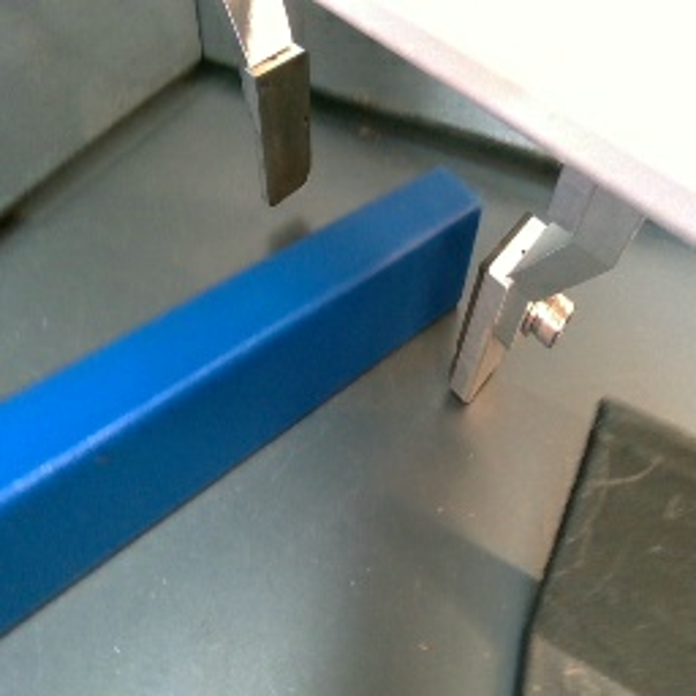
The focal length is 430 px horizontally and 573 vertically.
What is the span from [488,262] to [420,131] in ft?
0.372

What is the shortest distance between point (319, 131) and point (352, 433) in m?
0.134

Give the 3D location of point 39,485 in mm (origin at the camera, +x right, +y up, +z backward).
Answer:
(-58, -20, -81)

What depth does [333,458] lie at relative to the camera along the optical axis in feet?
0.394

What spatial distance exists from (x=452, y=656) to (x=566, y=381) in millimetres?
76

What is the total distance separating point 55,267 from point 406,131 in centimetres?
15.9

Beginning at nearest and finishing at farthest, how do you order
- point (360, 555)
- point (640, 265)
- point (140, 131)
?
point (360, 555), point (640, 265), point (140, 131)

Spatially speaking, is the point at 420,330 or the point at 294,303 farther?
the point at 420,330

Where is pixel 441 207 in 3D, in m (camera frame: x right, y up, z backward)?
(0.030, 0.032, -0.125)

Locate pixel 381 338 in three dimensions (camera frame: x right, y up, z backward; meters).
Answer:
(0.013, 0.003, -0.129)

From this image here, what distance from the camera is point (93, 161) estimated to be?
192 millimetres

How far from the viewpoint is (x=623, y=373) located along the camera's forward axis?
0.449 ft

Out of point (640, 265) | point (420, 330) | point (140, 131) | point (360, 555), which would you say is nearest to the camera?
point (360, 555)

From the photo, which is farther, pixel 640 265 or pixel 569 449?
pixel 640 265

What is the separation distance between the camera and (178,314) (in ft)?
0.332

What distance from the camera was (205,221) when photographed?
0.569ft

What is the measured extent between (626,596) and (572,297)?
91 mm

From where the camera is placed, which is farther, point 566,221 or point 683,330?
point 683,330

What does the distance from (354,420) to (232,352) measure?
1.73 inches

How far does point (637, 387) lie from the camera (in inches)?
5.28

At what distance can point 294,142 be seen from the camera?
6.40 inches

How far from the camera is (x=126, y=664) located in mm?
93

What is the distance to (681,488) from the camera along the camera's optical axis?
80 millimetres
